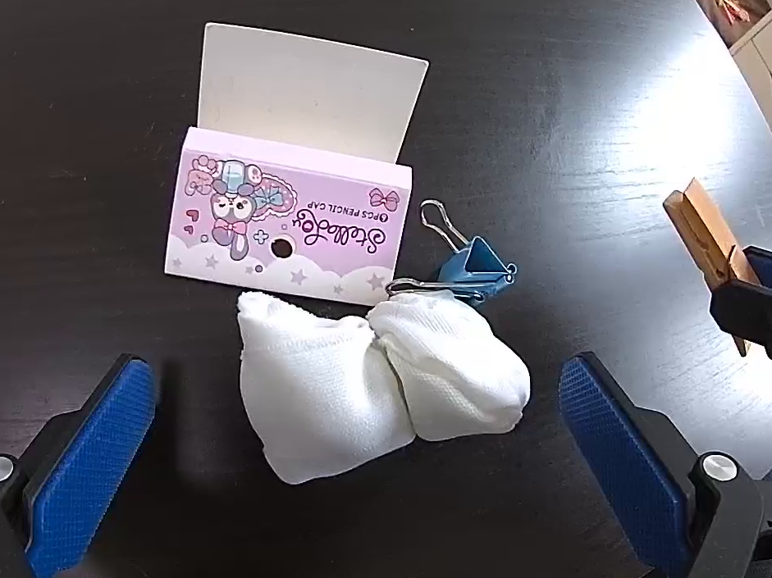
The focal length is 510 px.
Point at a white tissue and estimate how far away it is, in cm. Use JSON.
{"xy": [322, 394], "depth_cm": 10.0}
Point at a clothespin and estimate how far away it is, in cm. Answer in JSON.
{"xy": [705, 232], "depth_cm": 12.4}
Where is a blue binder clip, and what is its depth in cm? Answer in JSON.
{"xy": [477, 276], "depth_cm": 13.1}
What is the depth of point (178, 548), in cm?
10.6
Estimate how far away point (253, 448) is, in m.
0.122
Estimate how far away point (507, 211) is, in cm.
16.7
